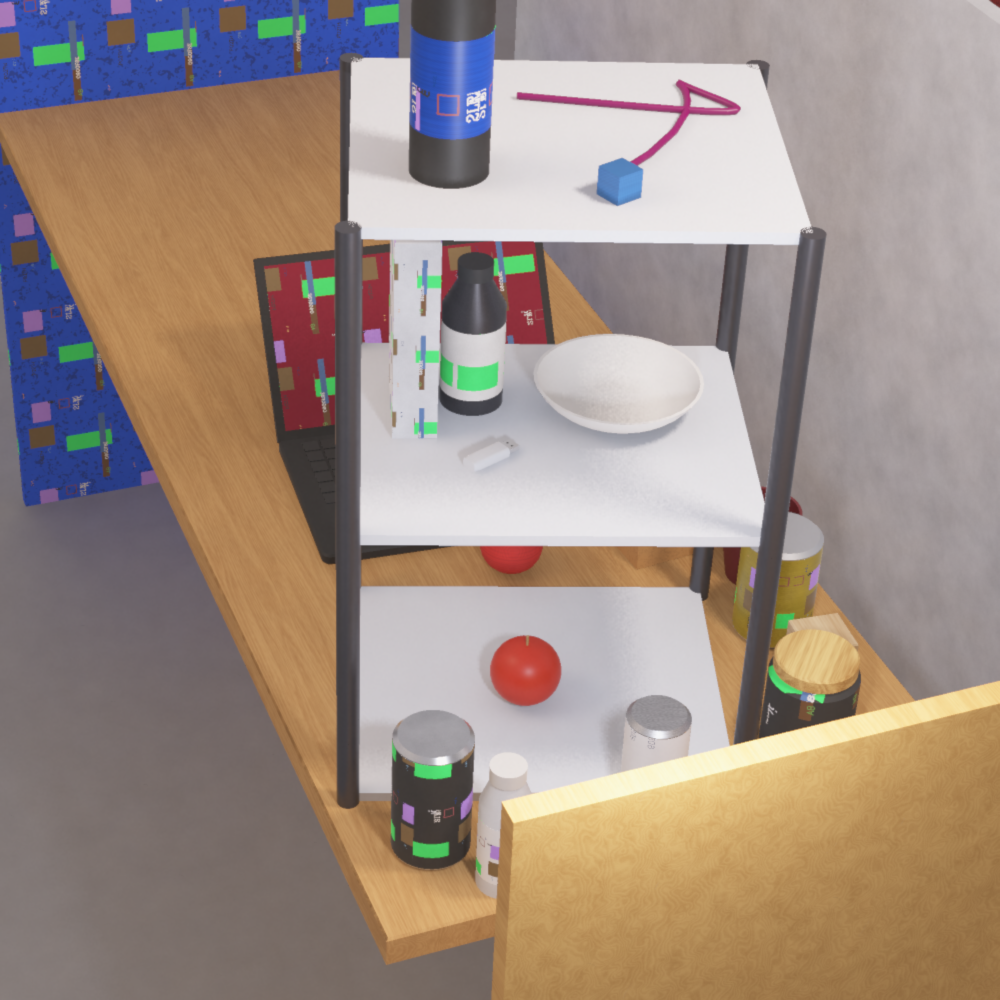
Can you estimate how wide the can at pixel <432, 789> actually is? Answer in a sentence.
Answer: To fit around the can at pixel <432, 789>, the fingers should spread 6 cm.
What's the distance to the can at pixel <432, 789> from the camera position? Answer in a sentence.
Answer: The camera's distance to the can at pixel <432, 789> comes out to 179 cm.
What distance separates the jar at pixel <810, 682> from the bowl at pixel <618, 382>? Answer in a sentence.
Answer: The direct distance between the jar at pixel <810, 682> and the bowl at pixel <618, 382> works out to 30 cm.
